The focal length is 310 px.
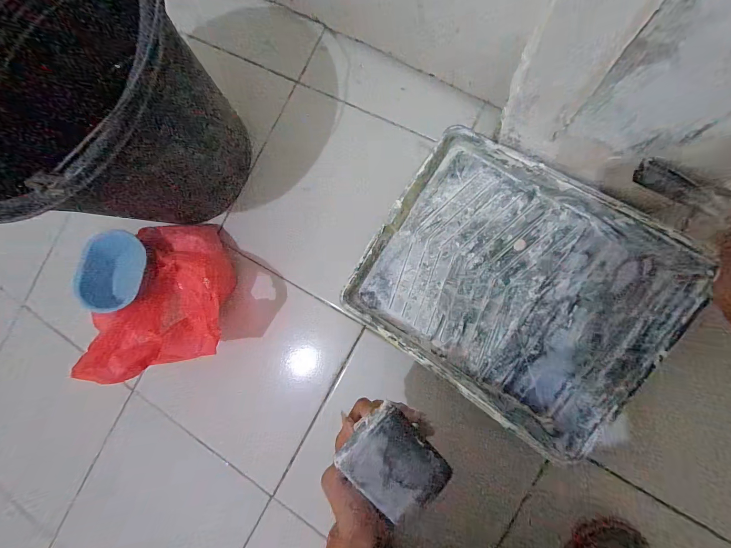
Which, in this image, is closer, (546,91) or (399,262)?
(546,91)

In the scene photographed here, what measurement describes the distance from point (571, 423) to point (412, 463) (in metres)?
0.230

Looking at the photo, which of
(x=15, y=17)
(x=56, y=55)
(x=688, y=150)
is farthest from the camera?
(x=56, y=55)

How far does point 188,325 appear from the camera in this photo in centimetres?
46.5

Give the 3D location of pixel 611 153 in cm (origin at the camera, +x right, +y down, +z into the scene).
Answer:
(24.3, -11.8, 31.0)

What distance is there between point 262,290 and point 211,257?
4.33 inches

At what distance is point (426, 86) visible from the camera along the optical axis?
0.481 meters

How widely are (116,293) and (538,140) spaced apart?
661mm

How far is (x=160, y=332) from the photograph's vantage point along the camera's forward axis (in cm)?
43.2

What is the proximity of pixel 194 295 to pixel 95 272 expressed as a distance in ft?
0.530

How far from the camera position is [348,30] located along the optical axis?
1.649ft

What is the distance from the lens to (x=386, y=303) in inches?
16.99

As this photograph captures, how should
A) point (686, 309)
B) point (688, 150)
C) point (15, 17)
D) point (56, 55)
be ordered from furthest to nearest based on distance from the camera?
point (56, 55), point (15, 17), point (686, 309), point (688, 150)

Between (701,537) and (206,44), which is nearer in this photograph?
(701,537)

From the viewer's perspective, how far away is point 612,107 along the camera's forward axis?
263mm

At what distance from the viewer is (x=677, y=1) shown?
175 mm

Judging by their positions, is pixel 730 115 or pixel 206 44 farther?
pixel 206 44

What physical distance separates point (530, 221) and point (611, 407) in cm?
23.0

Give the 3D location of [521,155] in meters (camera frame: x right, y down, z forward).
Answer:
(0.188, -0.143, 0.378)

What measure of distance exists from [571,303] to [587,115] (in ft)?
0.749

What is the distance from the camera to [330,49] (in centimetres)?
51.9

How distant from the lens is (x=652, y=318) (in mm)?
361

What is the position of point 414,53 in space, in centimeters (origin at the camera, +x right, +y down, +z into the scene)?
(7.5, -33.8, 48.2)
